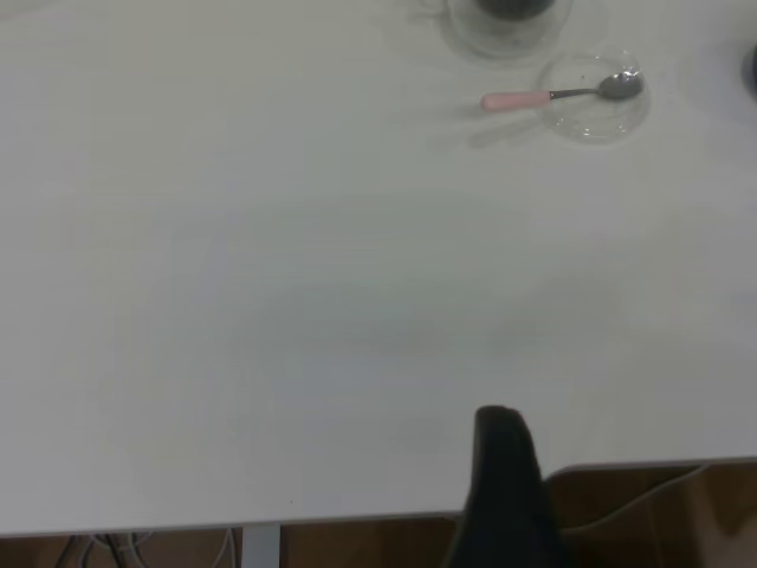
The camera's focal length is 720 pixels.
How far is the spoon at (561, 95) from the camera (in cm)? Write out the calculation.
Real size ≈ 12.8 cm
Opposite edges: (484, 108), (642, 82)
Size in the image = √((642 - 484)² + (108 - 82)²) = 160 px
Distance = focal length · real size / size in the image = 720 · 12.8 / 160 = 57.6 cm
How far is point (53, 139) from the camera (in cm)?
56.4
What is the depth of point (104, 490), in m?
0.447
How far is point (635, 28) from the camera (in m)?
0.603
